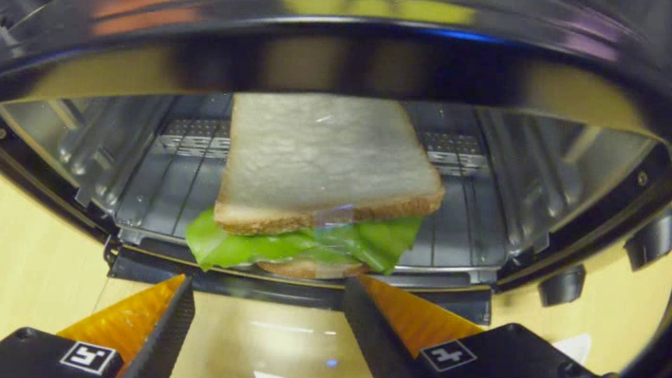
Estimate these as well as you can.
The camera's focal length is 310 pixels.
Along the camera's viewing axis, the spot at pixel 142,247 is 6.9 inches out.
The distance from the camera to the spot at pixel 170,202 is 7.2 inches.
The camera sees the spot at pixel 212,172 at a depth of 8.0 inches.
